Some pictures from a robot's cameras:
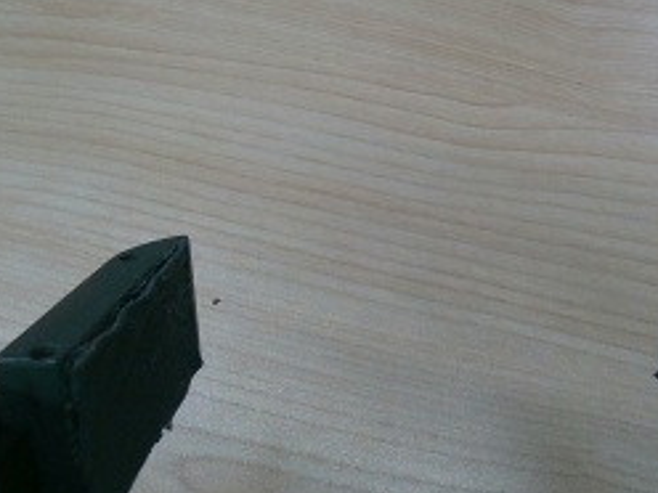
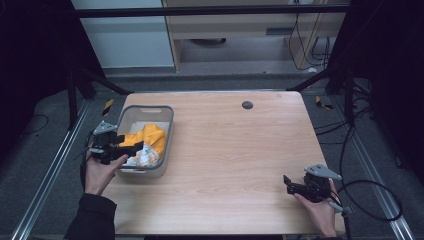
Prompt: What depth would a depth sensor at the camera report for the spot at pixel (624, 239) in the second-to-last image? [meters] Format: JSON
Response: {"answer_m": 0.144}

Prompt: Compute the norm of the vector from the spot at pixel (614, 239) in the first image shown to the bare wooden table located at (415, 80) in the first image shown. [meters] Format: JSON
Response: {"answer_m": 0.080}

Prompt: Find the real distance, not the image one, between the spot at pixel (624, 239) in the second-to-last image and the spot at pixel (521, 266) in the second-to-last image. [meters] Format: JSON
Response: {"answer_m": 0.029}

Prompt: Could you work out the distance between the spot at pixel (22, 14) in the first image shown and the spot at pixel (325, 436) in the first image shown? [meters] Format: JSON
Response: {"answer_m": 0.194}

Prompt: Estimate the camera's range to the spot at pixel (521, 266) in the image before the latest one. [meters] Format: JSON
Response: {"answer_m": 0.142}

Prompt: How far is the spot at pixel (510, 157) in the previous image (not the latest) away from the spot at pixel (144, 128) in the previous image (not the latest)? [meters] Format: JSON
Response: {"answer_m": 0.111}

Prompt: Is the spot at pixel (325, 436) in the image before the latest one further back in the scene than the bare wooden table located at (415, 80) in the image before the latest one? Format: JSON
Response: {"answer": false}

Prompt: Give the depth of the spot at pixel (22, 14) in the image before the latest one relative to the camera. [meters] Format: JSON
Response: {"answer_m": 0.219}

